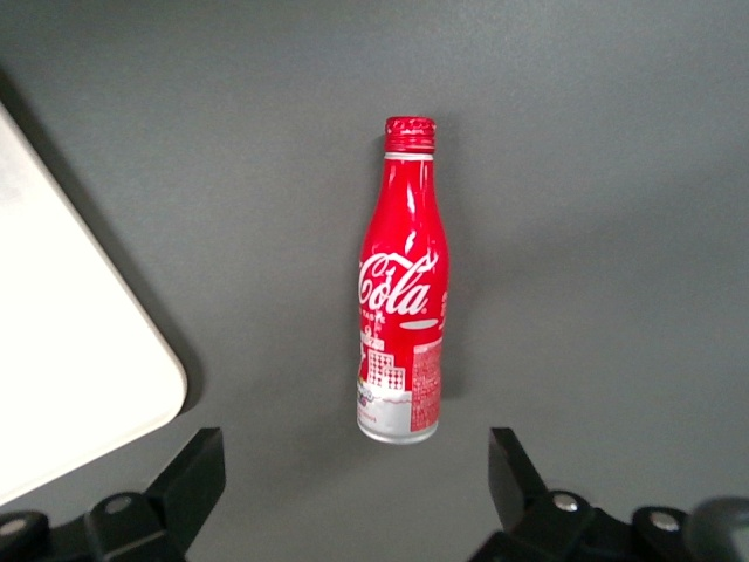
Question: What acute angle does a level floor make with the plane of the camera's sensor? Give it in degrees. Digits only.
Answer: 13

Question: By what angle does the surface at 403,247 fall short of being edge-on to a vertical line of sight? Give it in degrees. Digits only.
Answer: 75

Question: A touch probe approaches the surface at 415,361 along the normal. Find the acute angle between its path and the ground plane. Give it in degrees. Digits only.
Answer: 73

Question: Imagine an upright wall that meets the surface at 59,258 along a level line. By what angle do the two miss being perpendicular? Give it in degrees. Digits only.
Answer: 2

